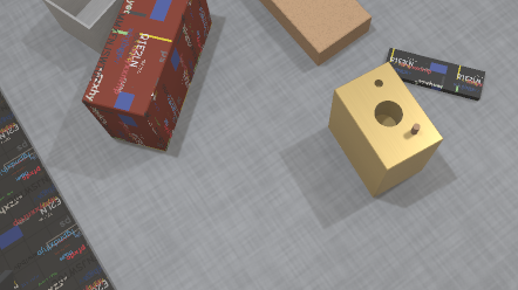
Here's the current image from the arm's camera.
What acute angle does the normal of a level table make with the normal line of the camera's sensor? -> Approx. 19 deg.
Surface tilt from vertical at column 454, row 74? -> Approx. 90 deg.
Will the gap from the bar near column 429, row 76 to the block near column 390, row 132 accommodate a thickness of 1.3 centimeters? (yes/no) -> Yes.
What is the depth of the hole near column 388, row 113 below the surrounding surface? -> Approx. 2.4 centimeters.
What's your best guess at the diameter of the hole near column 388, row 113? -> Approx. 1.8 centimeters.
